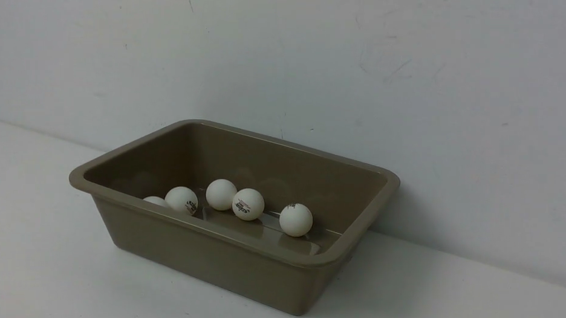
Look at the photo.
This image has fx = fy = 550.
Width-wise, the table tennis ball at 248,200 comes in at 4cm.
